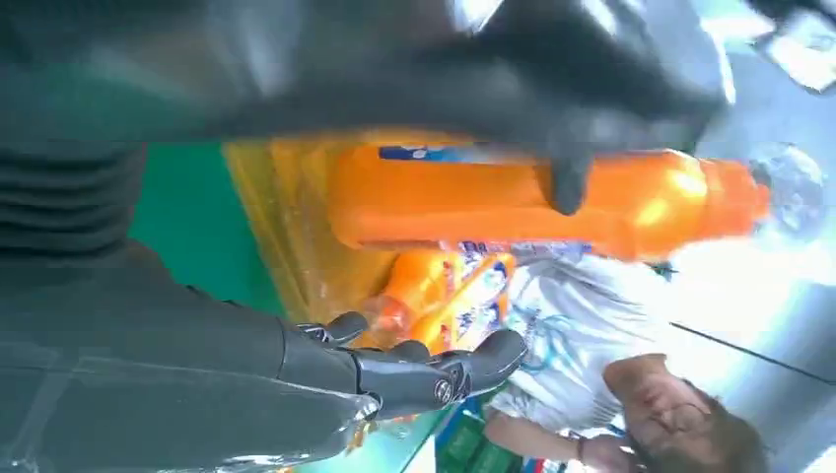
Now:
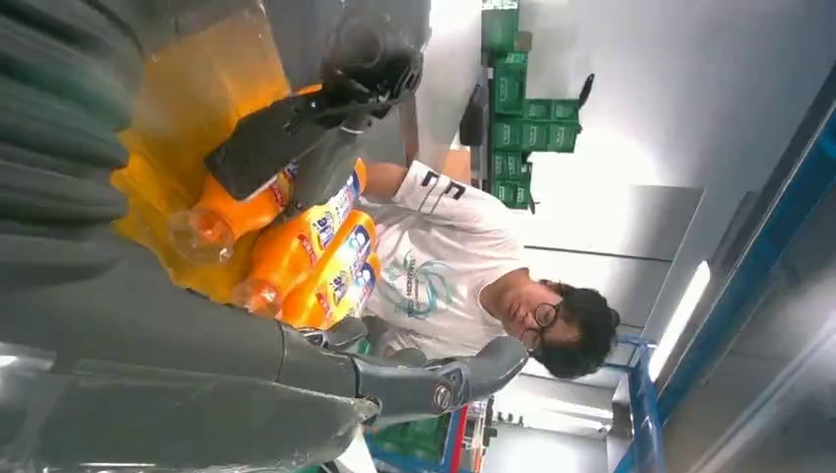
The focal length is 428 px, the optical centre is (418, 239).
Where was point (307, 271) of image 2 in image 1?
[441, 300]
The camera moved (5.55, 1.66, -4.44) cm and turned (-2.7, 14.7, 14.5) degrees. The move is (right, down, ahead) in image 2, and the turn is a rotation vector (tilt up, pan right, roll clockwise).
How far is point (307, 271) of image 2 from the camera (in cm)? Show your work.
Same point in image 1: (441, 300)
Lens distortion: small
Corrected for the turn = (441, 300) rotated by (2.7, -14.7, -14.5) degrees = (344, 287)
Parallax in x = 344 − 307 = 37 px
Pixels from centre = 344 − 418 = -74 px
Depth = (focal length × move right − pixels from centre × move ahead) / parallax = (428 × 5.55 − (-74) × (-4.44)) / 37 = (2375.4 − 328.56) / 37 = 2046.84 / 37 = 55.3 cm
